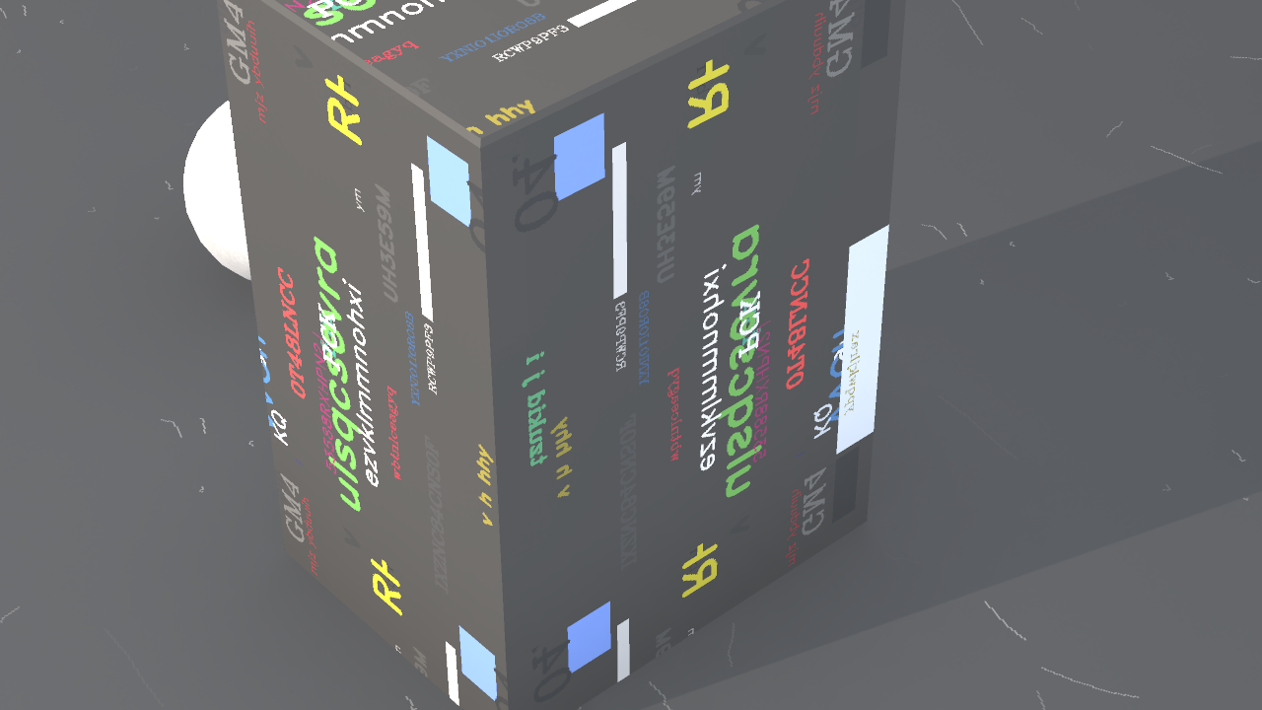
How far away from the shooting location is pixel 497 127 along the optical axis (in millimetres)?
336

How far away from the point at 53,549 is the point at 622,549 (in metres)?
0.110

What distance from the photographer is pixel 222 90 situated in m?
0.561

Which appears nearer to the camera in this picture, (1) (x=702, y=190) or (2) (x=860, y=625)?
(1) (x=702, y=190)

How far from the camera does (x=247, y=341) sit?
1.613ft

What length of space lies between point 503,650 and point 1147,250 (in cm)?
18.5

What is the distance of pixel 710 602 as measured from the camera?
427 millimetres

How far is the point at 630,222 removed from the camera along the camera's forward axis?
36.3 centimetres

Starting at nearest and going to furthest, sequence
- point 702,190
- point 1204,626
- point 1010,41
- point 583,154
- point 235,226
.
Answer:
1. point 583,154
2. point 702,190
3. point 1204,626
4. point 235,226
5. point 1010,41

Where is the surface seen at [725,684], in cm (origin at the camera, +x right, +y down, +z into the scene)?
(1.6, 5.5, 42.0)

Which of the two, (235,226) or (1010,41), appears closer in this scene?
(235,226)

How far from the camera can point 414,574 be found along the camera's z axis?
16.02 inches

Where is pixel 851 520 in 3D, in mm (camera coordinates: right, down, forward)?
(39, 29, 446)

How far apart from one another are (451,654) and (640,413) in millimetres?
55

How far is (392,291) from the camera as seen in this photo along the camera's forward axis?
0.370 metres

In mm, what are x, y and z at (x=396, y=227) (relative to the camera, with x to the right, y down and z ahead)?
(-33, -18, 361)

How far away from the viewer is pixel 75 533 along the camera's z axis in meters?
0.449

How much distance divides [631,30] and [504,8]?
0.019m

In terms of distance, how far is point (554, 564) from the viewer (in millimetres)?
391

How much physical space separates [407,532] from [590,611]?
3.2 cm

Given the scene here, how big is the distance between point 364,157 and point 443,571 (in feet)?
0.243

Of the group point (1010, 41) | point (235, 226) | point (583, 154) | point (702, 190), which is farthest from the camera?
point (1010, 41)

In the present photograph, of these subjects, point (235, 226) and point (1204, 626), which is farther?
point (235, 226)
